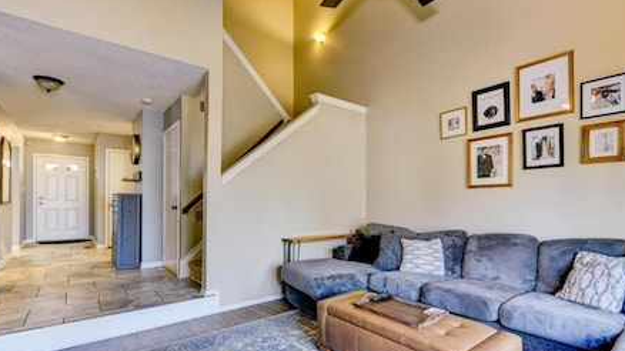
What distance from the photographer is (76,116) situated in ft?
18.0

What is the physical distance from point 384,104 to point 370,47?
88 cm

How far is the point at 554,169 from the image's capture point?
9.59 ft

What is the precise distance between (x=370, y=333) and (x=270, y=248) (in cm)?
200

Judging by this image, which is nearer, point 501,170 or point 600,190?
point 600,190

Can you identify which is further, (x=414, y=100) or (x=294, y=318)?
(x=414, y=100)

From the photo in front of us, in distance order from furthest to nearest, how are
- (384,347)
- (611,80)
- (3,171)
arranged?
1. (3,171)
2. (611,80)
3. (384,347)

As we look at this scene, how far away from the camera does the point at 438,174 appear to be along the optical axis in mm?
3841

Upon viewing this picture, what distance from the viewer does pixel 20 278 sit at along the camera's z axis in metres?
4.24

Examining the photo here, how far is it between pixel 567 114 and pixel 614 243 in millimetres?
1099

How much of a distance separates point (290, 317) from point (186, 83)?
9.26 ft

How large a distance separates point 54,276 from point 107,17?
327cm

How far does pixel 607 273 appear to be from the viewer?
2207 mm

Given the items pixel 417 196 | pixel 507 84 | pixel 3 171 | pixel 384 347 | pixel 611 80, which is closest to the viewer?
pixel 384 347

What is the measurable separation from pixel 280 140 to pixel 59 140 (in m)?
6.11

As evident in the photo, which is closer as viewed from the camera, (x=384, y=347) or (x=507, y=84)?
(x=384, y=347)

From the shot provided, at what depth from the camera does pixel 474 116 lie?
3489 mm

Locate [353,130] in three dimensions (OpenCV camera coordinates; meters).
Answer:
(0.56, -0.60, 4.68)

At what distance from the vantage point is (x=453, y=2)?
3752mm

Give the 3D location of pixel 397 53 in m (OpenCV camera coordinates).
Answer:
(1.07, -1.52, 4.38)

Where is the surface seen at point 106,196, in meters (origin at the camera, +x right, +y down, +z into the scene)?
(-4.05, 0.43, 6.93)

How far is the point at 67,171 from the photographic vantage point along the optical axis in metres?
7.89

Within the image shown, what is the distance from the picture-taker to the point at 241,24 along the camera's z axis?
583 centimetres
